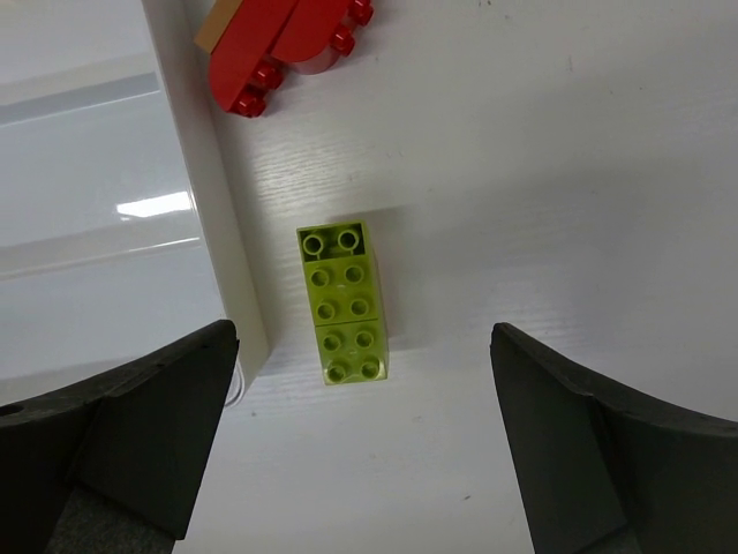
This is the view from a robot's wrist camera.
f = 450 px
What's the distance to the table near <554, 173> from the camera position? About 227 millimetres
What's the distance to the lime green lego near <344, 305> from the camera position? About 210 millimetres
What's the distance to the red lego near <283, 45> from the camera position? About 193 millimetres
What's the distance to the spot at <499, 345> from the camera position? About 139 millimetres
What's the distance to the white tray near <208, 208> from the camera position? About 211 millimetres
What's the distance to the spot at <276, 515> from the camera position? About 290 millimetres
